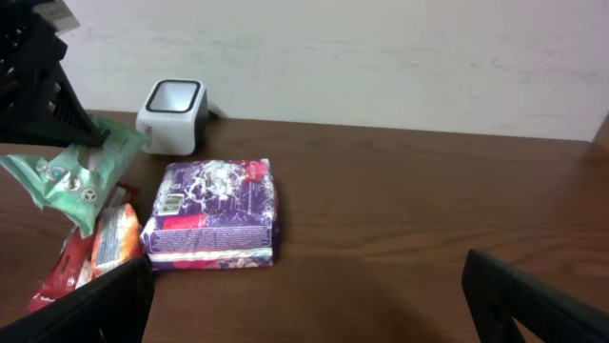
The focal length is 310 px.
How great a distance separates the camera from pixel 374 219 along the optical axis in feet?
1.214

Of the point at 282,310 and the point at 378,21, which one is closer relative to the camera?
the point at 282,310

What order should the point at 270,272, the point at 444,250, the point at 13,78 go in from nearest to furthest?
1. the point at 13,78
2. the point at 270,272
3. the point at 444,250

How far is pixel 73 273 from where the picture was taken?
248 millimetres

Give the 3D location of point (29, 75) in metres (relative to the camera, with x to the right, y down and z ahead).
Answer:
(-0.187, -0.065, 0.210)

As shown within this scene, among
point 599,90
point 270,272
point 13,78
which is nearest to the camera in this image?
point 13,78

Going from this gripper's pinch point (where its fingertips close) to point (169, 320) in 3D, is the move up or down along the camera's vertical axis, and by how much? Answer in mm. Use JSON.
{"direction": "down", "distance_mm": 88}

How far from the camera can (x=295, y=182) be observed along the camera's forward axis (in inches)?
16.90

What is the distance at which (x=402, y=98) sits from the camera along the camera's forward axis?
576 millimetres

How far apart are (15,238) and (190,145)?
0.737 ft

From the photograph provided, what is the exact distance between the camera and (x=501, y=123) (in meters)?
0.590

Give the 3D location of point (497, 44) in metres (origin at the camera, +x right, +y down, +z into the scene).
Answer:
(0.332, -0.214, 0.520)

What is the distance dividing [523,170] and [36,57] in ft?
2.013

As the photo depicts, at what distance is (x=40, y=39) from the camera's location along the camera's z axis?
21.4cm

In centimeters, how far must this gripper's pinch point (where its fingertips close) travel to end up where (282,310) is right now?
18.9

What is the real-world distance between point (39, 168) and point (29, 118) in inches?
1.75

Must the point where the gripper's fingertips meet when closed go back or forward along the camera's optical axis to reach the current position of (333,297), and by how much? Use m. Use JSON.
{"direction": "forward", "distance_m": 0.181}

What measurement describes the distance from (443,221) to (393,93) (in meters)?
0.285

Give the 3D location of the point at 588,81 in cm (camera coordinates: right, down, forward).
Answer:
(50.9, -15.7, 54.3)

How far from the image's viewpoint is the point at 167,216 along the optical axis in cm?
27.4

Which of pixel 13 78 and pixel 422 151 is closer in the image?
pixel 13 78

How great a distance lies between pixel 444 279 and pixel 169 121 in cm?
40.6

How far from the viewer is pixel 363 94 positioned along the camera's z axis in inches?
22.67

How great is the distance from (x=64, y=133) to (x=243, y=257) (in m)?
0.181

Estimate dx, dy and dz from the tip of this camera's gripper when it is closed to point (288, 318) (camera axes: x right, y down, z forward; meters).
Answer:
(-0.011, 0.089, 0.162)

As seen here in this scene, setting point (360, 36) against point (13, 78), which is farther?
point (360, 36)

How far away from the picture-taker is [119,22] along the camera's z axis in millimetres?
534
